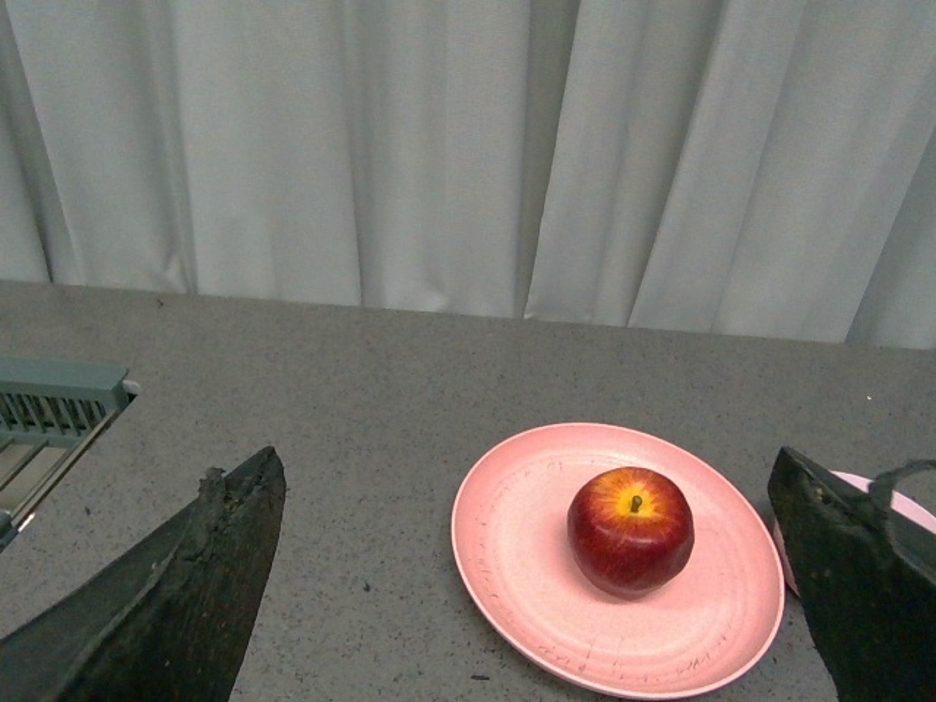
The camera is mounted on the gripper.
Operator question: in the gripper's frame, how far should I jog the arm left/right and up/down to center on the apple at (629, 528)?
9.0 centimeters to the right, then 20.3 centimeters down
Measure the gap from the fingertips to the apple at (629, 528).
Around 28.5 centimeters
